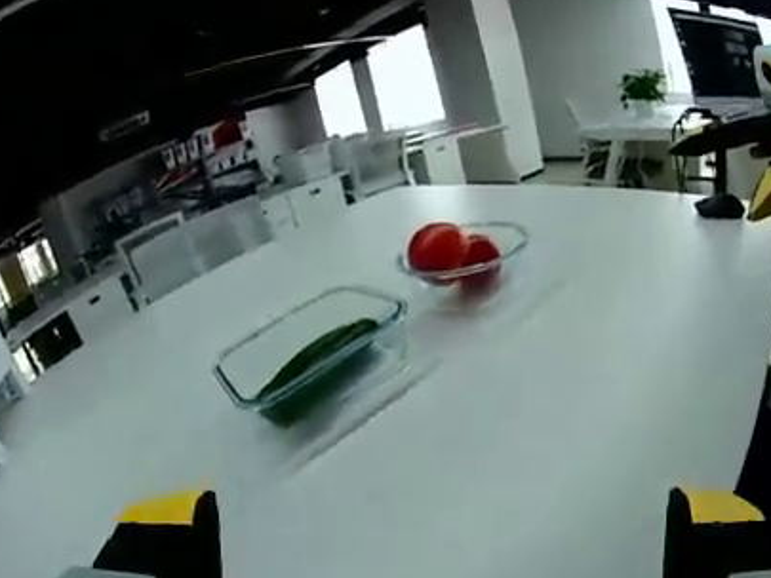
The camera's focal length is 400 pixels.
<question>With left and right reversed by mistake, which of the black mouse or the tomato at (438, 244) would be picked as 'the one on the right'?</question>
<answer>the tomato</answer>
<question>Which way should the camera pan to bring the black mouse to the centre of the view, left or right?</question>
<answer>right</answer>
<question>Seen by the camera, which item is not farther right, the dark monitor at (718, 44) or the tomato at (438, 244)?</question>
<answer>the tomato</answer>
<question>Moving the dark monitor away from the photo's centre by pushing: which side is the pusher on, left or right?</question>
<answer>left</answer>
